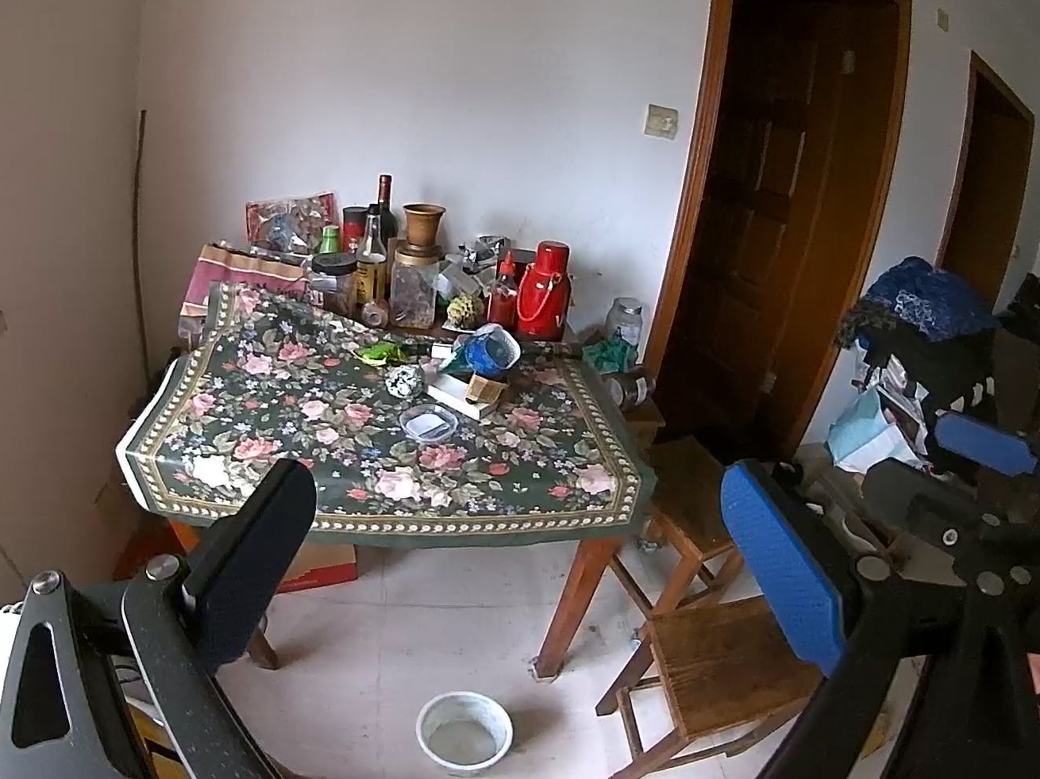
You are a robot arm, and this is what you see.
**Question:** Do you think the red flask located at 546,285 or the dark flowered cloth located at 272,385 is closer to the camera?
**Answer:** Checking the red flask located at 546,285 against the dark flowered cloth located at 272,385, the one with less depth is the dark flowered cloth.

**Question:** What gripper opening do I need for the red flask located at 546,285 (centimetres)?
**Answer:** To fit around the red flask located at 546,285, the fingers should spread 10.4 centimetres.

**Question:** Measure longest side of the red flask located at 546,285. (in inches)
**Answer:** The overall length of the red flask located at 546,285 works out to 7.7 inches.

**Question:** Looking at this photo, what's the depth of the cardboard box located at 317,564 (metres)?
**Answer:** The range from the camera to the cardboard box located at 317,564 is 1.047 metres.

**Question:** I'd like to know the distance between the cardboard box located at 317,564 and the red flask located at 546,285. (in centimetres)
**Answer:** The estimated distance from the red flask located at 546,285 to the cardboard box located at 317,564 is 88.6 centimetres.

